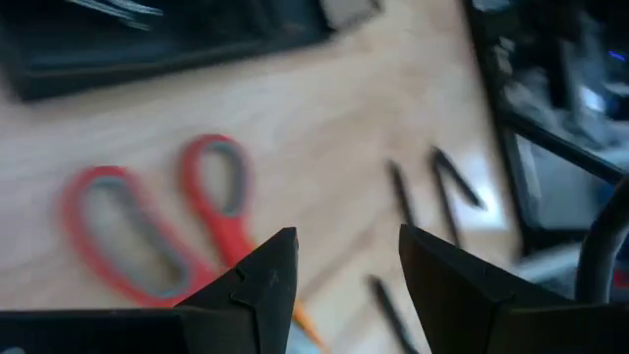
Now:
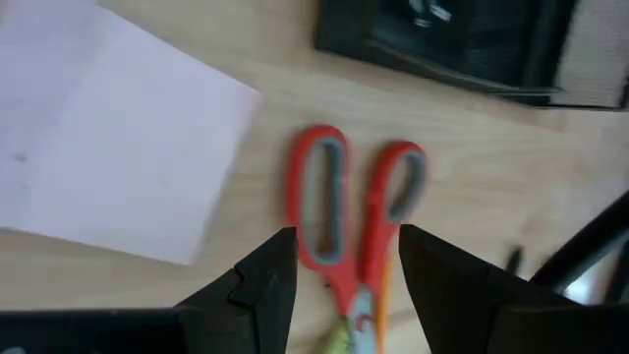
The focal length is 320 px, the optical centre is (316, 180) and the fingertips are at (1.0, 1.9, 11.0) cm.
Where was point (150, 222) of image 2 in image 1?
out of view
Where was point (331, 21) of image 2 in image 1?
[13, 70]
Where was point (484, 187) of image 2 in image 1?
[321, 134]
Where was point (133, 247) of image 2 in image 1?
out of view
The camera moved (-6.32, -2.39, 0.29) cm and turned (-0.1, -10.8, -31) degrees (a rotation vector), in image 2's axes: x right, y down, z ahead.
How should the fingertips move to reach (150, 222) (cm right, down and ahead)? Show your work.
In image 1: out of view, so can't triangulate
Estimated depth ≈ 12.7 cm
Right of the camera = (x − centre x) × depth / focal length = (150 − 316) × 12.7 / 320 = -6.6 cm
Down from the camera = (y − centre y) × depth / focal length = (222 − 180) × 12.7 / 320 = 1.7 cm
Offset = (right, down, depth) − fingertips = (-6.6, 1.7, 12.7) − (1.0, 1.9, 11.0) = (-7.6, -0.2, 1.7) cm
Between the fingers? no
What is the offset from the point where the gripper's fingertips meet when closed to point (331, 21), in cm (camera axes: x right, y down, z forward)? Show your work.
In image 1: (13, 70)
Lens distortion: small
Corrected for the turn = (13, 70) rotated by (0.1, 10.8, 31) degrees = (192, -27)
Parallax in x = 192 − 331 = -139 px
Pixels from centre = 192 − 316 = -124 px
Depth = (focal length × move right − pixels from centre × move ahead) / parallax = (320 × (-6.32) − (-124) × 0.29) / (-139) = (-2022.4 − (-35.96)) / (-139) = -1986.44 / (-139) = 14.3 cm
Right of the camera = (x − centre x) × depth / focal length = (331 − 316) × 14.3 / 320 = 0.7 cm
Down from the camera = (y − centre y) × depth / focal length = (21 − 180) × 14.3 / 320 = -7.1 cm
Offset = (right, down, depth) − fingertips = (0.7, -7.1, 14.3) − (1.0, 1.9, 11.0) = (-0.3, -9.0, 3.3) cm
Between the fingers? no
